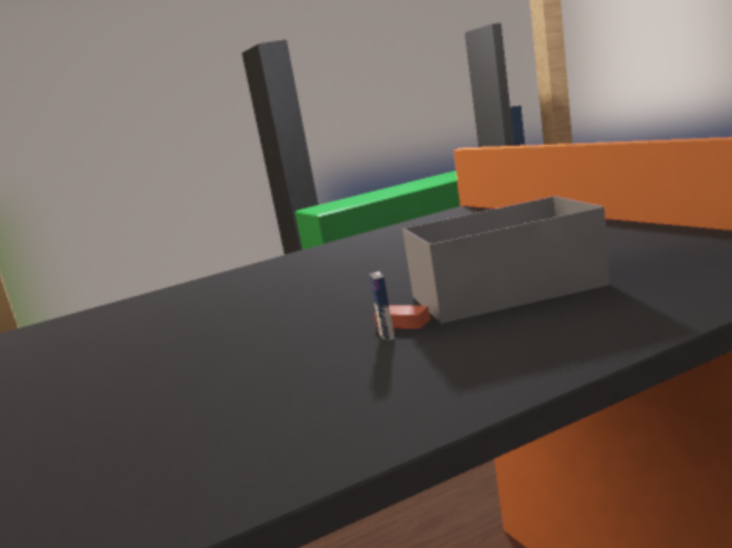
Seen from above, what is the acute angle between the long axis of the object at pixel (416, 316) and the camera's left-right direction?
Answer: 28 deg
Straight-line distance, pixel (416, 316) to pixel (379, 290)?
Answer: 6.2 cm
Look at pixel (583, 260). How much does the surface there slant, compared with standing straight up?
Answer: 0 deg
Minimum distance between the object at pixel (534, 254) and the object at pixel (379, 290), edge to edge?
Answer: 5.9 cm
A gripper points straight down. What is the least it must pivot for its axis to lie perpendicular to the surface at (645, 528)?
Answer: 90 deg
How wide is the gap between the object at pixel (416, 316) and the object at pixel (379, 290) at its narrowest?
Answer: 1.2 cm
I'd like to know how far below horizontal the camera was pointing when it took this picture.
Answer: 14 deg
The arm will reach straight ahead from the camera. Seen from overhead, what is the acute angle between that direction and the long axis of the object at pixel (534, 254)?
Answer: 81 deg
